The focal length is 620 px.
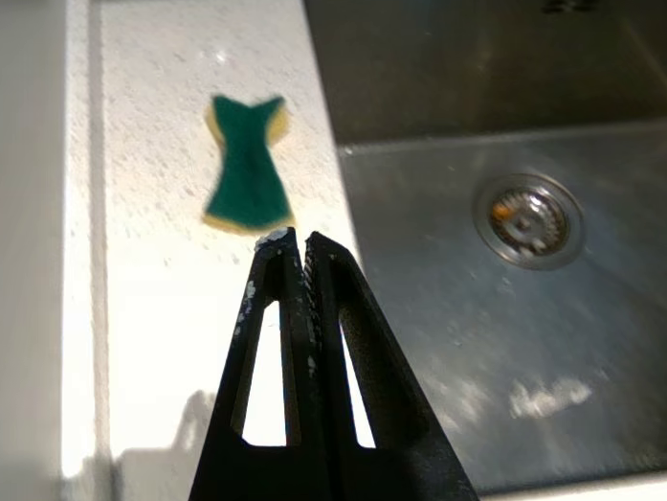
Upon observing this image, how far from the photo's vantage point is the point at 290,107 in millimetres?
429

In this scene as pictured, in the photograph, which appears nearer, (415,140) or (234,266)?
(234,266)

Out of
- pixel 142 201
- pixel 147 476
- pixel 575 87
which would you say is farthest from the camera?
pixel 575 87

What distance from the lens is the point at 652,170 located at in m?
0.738

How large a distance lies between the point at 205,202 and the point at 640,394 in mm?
454

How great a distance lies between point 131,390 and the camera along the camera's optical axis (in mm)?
323

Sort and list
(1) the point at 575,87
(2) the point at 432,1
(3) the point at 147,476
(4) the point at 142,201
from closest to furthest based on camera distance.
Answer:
(3) the point at 147,476
(4) the point at 142,201
(2) the point at 432,1
(1) the point at 575,87

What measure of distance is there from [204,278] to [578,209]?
47.9 cm

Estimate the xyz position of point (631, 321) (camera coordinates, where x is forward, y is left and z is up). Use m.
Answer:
(0.643, -0.285, -0.071)

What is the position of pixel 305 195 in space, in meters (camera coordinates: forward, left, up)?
(0.397, 0.020, 0.034)

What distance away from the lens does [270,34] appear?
1.497 ft

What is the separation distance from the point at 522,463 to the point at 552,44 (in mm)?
390

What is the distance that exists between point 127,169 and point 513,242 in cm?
42.5

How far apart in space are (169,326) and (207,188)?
94 mm

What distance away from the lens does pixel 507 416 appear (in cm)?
57.7

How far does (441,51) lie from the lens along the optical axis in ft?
2.007

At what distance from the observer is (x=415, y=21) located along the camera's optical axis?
0.578 metres

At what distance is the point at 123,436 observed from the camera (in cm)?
31.0

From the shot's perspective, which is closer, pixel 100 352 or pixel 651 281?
pixel 100 352

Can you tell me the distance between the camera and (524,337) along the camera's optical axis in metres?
0.619

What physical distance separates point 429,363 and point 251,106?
11.88 inches

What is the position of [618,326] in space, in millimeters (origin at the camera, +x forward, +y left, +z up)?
(639, -272, -75)

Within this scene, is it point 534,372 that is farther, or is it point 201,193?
point 534,372
